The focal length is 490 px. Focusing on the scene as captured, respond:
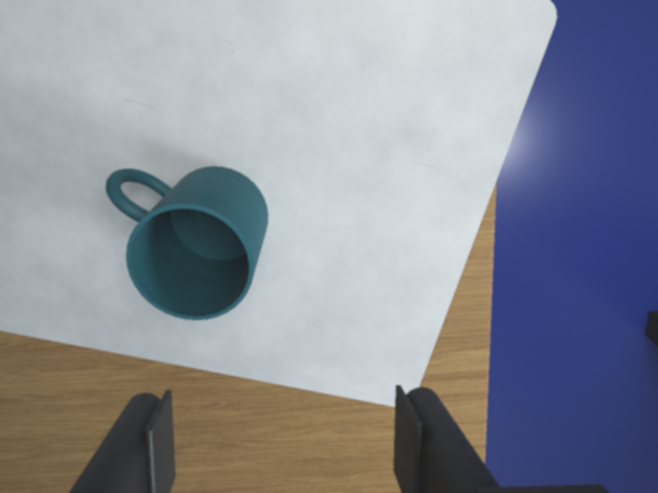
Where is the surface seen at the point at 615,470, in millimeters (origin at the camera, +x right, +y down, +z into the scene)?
(935, 737, 1682)

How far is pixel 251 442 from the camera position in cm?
50.2

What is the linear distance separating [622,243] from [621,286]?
12.9 centimetres

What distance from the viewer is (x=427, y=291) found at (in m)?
0.435

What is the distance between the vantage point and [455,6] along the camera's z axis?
1.143 feet

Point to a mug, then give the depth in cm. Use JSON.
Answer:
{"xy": [193, 242], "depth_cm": 41.0}

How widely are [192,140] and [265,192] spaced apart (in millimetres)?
70

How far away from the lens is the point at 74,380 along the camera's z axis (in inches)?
18.49

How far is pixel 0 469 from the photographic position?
51.5 centimetres

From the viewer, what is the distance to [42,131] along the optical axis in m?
0.376

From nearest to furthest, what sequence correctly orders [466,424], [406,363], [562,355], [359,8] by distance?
[359,8] → [406,363] → [466,424] → [562,355]

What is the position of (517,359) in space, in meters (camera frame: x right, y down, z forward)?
(0.558, 0.338, 1.506)

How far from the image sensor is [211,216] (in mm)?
401

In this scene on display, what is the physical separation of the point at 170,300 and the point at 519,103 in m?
0.292

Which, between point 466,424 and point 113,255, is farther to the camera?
point 466,424

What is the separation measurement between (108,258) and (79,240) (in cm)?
2.8

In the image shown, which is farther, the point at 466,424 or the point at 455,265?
the point at 466,424

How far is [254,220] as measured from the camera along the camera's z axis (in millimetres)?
346
